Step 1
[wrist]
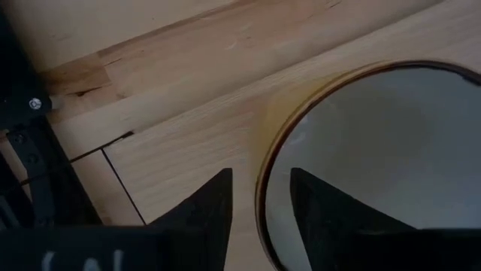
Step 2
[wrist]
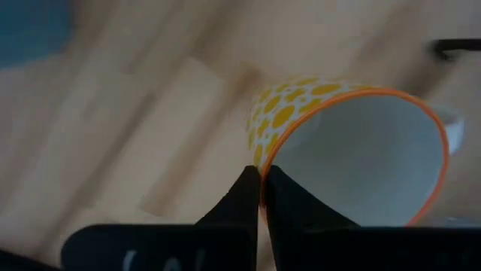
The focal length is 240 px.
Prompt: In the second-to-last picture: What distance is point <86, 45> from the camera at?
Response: 218 millimetres

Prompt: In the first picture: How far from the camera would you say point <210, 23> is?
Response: 219 millimetres

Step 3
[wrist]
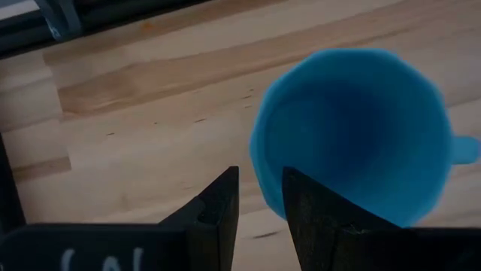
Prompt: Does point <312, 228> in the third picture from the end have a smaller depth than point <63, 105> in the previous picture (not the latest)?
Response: yes

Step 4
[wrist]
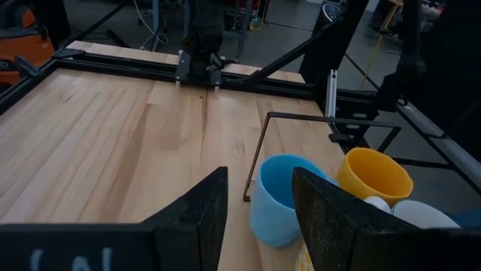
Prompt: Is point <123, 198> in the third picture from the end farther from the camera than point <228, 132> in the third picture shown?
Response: yes

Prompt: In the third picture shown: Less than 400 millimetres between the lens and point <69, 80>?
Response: yes

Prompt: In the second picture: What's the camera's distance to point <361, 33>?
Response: 231 millimetres

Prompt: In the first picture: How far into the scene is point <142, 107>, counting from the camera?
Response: 233 millimetres

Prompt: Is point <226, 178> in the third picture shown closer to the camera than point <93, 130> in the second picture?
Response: yes

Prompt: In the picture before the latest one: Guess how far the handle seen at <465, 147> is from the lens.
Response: 122 millimetres

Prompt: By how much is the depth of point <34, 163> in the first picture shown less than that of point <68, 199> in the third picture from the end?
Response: 51 millimetres

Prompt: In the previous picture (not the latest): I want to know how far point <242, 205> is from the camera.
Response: 210 millimetres

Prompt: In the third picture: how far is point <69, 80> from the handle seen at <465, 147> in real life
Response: 281 millimetres

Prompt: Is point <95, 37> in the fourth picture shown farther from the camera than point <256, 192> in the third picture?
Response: yes

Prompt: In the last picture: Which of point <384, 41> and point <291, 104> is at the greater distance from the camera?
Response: point <384, 41>

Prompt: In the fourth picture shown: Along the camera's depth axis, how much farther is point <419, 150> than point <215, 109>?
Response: 1729 millimetres

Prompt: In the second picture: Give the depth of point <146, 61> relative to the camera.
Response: 219 millimetres

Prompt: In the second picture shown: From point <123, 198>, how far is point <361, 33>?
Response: 301 millimetres

